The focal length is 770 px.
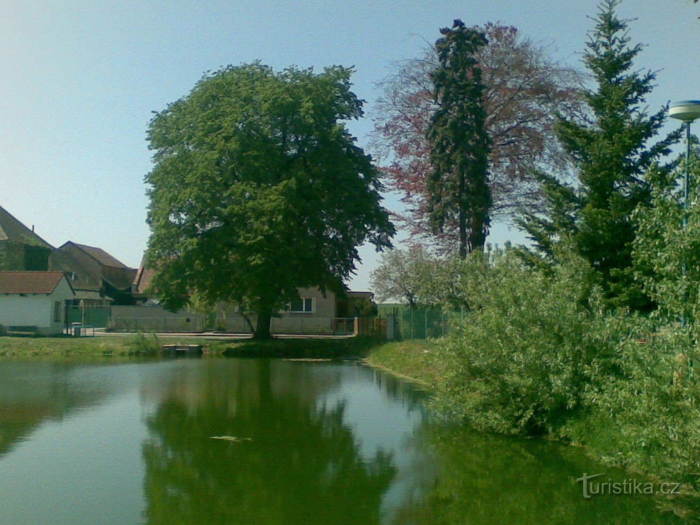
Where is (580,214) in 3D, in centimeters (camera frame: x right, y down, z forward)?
(614, -130, 2073)

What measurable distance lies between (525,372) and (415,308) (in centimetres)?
2380

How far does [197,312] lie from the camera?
1965 inches

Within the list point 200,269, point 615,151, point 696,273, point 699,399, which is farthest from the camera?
point 200,269

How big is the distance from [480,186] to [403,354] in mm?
7528

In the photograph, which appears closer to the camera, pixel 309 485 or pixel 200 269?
pixel 309 485

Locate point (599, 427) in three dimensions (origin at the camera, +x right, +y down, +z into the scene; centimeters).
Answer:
(429, 283, 1345)

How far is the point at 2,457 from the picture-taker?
12896 mm

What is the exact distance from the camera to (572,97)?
32.4 metres

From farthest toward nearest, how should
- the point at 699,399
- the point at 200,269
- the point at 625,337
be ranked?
the point at 200,269, the point at 625,337, the point at 699,399

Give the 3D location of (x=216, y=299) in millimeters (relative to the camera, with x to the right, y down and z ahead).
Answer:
(-6623, 1846, 38305)

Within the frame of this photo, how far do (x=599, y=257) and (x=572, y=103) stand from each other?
13.8 metres

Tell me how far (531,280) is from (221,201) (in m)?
24.4

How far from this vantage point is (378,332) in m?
42.4

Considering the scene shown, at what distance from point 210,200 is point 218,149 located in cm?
249

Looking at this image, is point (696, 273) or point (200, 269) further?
point (200, 269)

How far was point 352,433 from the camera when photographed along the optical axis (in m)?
16.0

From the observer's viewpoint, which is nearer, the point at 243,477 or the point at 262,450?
the point at 243,477

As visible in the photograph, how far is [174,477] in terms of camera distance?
11.8 m

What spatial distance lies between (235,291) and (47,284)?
11831 millimetres

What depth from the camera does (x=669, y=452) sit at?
10.0 metres

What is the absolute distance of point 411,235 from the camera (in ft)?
118

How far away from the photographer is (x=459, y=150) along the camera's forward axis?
31.2m
